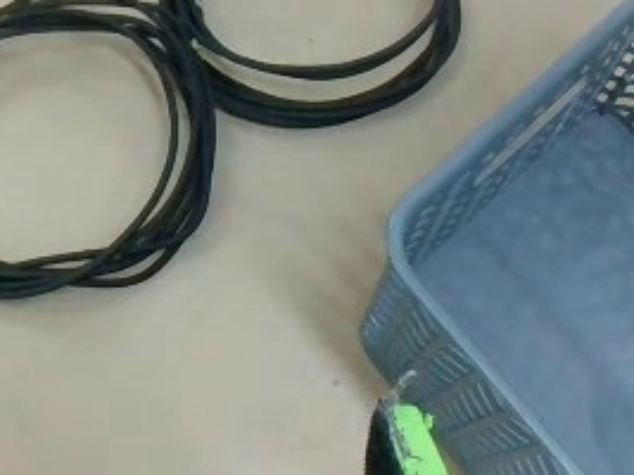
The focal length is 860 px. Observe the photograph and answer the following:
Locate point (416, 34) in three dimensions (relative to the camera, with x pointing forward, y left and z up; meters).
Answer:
(0.449, -0.055, 0.107)

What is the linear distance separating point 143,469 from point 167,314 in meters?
0.075

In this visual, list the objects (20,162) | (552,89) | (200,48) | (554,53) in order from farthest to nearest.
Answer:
1. (554,53)
2. (200,48)
3. (20,162)
4. (552,89)

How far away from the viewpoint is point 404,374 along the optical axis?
0.377m

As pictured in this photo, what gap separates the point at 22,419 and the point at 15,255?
8.2 cm

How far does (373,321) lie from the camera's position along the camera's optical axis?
371 millimetres

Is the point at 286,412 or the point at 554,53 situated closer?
the point at 286,412

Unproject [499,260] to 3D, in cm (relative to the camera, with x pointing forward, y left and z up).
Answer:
(43.3, -9.4, -1.2)

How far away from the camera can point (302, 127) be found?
44.6 cm

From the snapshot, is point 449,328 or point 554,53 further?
point 554,53

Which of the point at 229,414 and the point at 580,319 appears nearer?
the point at 229,414

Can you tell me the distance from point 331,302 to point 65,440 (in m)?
0.143

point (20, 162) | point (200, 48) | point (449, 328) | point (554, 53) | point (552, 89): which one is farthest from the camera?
point (554, 53)

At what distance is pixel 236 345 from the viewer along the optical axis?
1.328 feet

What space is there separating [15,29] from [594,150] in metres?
0.322

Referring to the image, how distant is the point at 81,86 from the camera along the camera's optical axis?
0.438 m

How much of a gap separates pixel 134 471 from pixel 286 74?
0.687 ft

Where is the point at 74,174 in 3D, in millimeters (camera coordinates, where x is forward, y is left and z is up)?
(421, 122, 32)

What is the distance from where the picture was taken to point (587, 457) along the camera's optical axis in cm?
40.5

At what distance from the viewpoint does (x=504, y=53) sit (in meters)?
0.479

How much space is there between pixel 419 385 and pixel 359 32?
0.678 ft

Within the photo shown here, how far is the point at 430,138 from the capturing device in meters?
0.454

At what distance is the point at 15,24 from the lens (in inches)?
16.58
